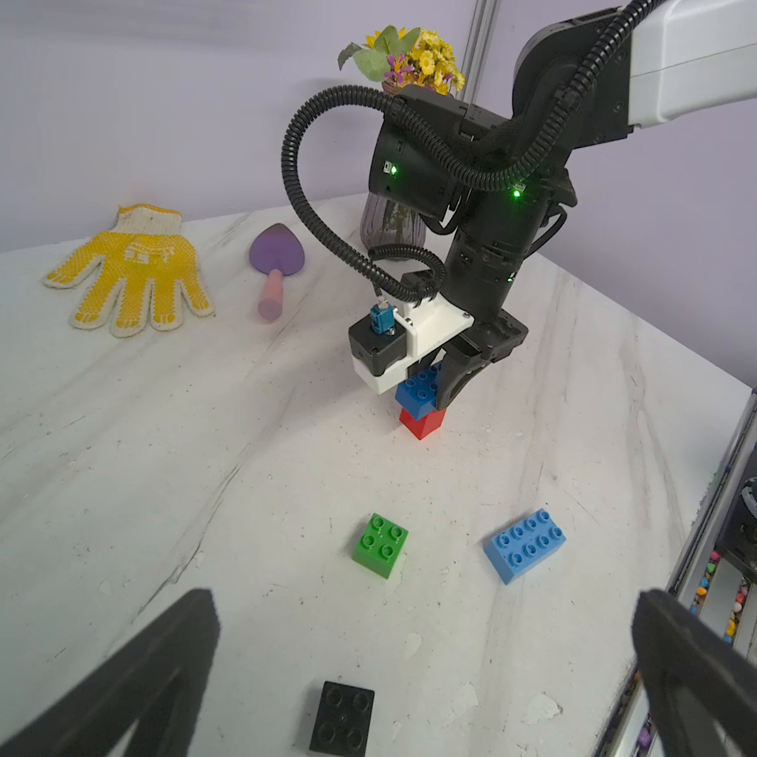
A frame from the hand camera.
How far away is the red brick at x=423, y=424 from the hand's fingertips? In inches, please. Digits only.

12.7

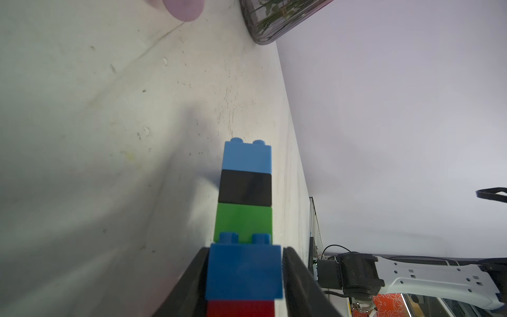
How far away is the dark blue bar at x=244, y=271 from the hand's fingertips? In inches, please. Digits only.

0.8

